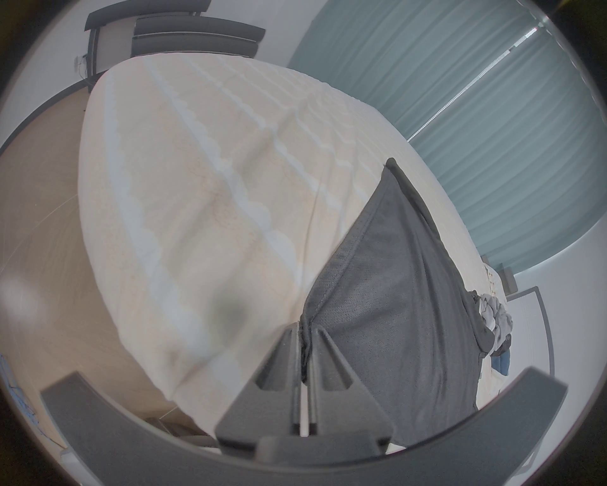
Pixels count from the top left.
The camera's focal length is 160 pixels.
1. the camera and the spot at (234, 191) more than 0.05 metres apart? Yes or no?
Yes
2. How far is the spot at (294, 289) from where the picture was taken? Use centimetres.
10.6 centimetres
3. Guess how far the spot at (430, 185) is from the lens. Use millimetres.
562 millimetres
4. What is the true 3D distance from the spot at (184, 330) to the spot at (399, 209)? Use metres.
0.274 metres
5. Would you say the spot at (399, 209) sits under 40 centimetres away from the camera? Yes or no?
Yes
